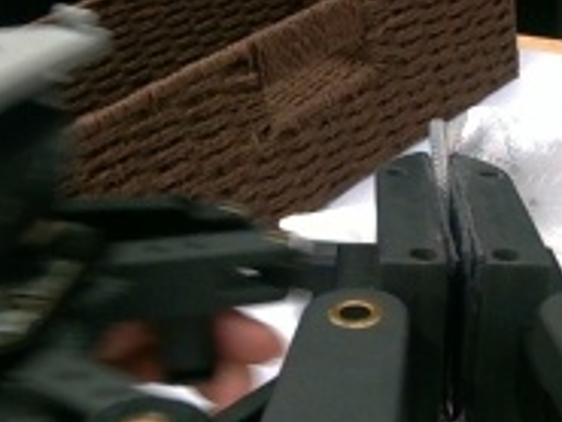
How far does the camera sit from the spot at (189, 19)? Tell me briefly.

The camera is separated from the spot at (189, 19) by 59.9 centimetres.

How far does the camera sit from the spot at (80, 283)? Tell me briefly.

The camera is separated from the spot at (80, 283) by 17.3 centimetres.

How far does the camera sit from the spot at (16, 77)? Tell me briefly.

The camera is separated from the spot at (16, 77) by 14.1 centimetres.

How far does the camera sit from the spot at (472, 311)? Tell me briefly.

The camera is separated from the spot at (472, 311) by 7.8 centimetres.

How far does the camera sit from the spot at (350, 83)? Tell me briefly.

The camera is separated from the spot at (350, 83) by 39.5 centimetres.

